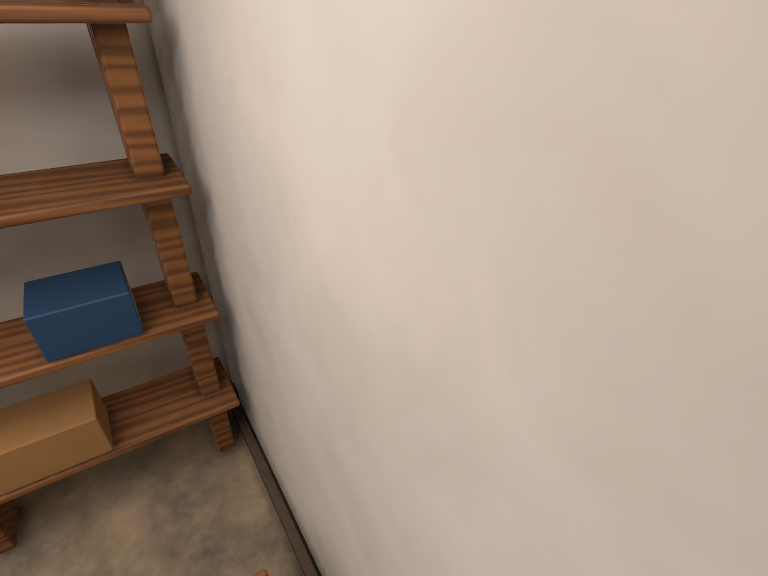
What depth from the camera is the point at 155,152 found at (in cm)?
128.9

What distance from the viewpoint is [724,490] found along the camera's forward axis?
0.873ft

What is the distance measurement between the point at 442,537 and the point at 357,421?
25.2cm

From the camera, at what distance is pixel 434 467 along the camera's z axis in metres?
0.596

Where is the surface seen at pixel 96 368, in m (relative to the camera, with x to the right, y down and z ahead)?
(-1.322, 0.370, 1.979)

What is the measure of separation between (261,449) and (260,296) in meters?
1.286

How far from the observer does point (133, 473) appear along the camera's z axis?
2.046m

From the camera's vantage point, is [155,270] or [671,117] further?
[155,270]

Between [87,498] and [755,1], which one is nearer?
[755,1]

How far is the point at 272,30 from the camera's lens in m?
0.629

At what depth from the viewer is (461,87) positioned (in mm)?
352

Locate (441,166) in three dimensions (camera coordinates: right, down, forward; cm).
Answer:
(5.4, -11.3, 40.1)

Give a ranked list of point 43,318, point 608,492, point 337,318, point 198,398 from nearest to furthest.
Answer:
point 608,492 → point 337,318 → point 43,318 → point 198,398

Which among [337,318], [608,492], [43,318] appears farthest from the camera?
[43,318]

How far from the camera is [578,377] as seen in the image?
1.105 ft

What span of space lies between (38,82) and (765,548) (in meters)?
1.904

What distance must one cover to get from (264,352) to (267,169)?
73.4 centimetres

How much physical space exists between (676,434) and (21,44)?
183.8 centimetres

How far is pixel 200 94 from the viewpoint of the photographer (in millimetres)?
1116

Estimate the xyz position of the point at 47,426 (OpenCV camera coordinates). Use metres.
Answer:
(-1.182, 0.486, 1.511)

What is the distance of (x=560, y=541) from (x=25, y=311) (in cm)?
151.6

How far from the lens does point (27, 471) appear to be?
4.955 ft

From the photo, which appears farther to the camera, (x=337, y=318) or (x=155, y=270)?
(x=155, y=270)
